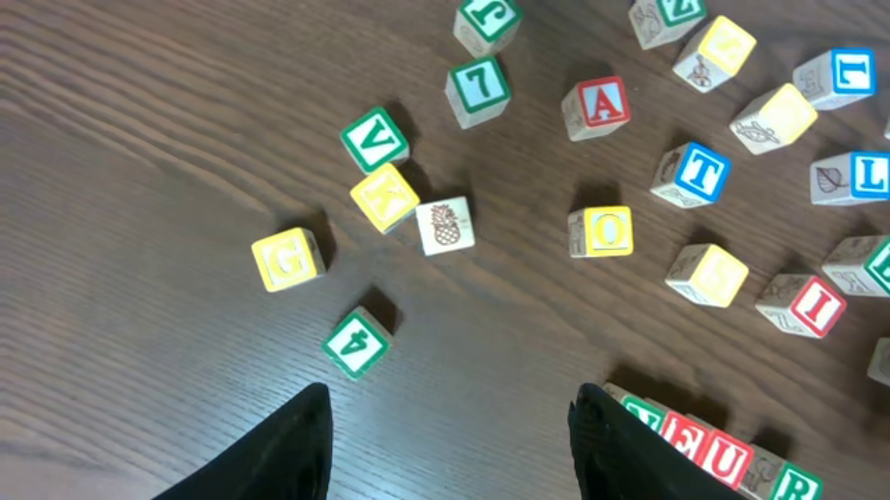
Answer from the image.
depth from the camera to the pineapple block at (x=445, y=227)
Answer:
26.6 cm.
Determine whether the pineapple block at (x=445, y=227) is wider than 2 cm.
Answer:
Yep.
